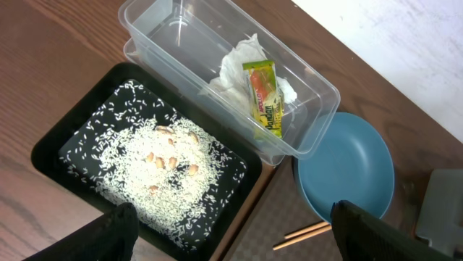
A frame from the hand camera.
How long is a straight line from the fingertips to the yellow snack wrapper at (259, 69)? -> It's 12.9 inches.
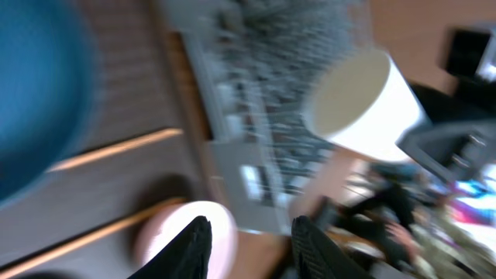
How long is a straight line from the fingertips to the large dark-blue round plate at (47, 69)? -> It's 8.8 inches.
